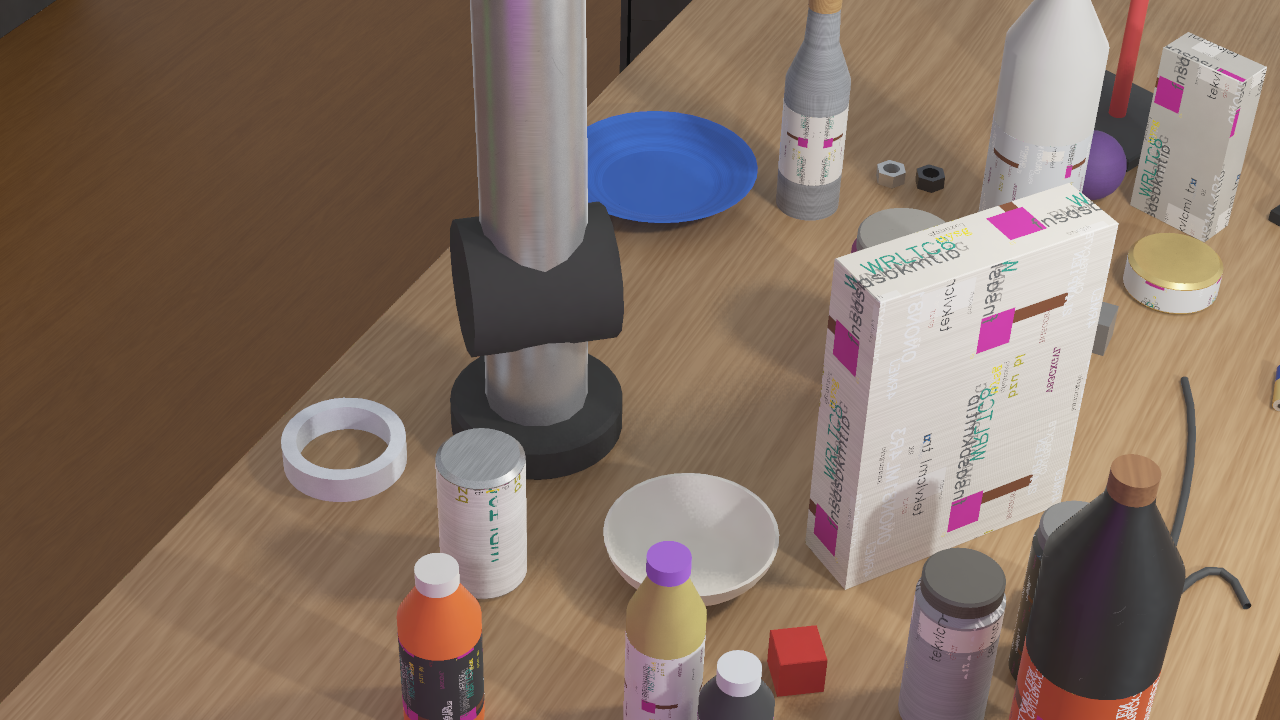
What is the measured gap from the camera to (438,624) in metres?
1.415

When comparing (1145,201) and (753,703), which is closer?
(753,703)

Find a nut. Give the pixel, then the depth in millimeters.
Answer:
[930, 178], 2019 millimeters

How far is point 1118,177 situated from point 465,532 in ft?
2.588

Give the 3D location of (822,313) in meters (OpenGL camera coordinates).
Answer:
(0.163, 0.042, -1.874)

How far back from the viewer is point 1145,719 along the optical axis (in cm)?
136.3

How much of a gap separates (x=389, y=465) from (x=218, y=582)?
0.544 ft

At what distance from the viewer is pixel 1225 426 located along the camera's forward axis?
1.769 metres

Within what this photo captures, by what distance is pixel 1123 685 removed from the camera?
1.318m

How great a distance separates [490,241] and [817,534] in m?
0.338

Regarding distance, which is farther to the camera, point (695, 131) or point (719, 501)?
point (695, 131)

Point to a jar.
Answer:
(953, 637)

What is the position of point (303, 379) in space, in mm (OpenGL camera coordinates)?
(-455, -26, -2840)

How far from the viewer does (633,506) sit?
5.370ft

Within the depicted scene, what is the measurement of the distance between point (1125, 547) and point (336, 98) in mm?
2317

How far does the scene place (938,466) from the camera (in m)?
1.575

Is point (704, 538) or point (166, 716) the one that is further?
point (704, 538)

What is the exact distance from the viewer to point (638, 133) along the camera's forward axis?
6.785 ft

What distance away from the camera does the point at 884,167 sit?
203.6 cm
